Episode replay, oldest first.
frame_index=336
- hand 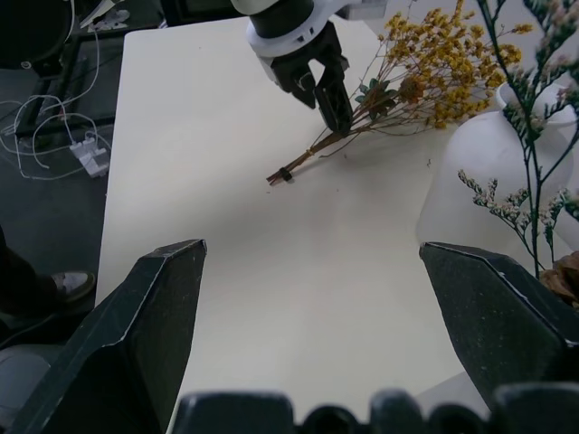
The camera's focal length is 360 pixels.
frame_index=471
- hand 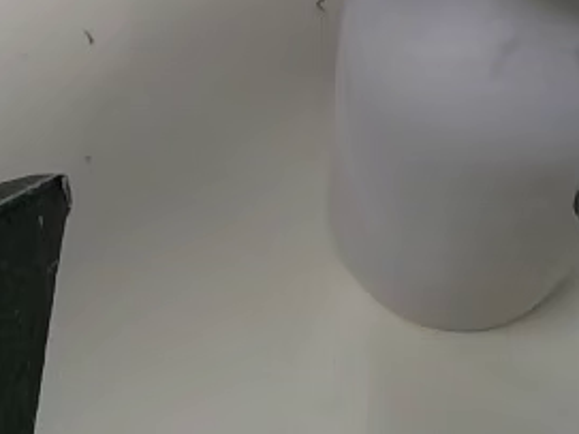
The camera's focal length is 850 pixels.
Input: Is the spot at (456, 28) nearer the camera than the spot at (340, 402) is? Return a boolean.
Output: true
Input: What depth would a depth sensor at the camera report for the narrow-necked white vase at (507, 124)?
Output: 0.177 metres
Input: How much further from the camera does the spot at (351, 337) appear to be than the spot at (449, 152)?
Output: 0.076 metres
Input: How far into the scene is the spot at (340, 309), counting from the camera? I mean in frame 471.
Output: 0.268 metres
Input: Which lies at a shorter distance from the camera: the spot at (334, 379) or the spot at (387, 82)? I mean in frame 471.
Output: the spot at (387, 82)
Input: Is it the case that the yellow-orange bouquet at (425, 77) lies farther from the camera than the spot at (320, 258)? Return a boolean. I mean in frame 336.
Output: true
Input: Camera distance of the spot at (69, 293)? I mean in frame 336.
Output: 1.071 metres
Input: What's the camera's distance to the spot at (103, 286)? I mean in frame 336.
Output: 0.300 metres
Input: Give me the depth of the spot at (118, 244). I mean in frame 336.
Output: 0.328 metres
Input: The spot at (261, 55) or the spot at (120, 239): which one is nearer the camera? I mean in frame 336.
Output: the spot at (261, 55)
